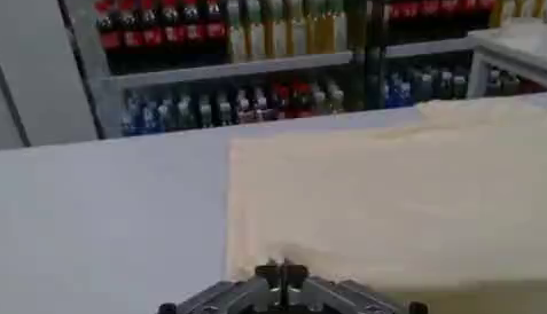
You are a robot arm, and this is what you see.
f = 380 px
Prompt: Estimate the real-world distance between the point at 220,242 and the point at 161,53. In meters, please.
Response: 1.111 m

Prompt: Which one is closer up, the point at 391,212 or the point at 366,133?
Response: the point at 391,212

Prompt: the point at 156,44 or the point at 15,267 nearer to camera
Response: the point at 15,267

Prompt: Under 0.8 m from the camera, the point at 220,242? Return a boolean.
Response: true

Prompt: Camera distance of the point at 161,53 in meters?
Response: 1.340 m

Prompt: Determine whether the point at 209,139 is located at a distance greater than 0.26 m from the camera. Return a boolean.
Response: true

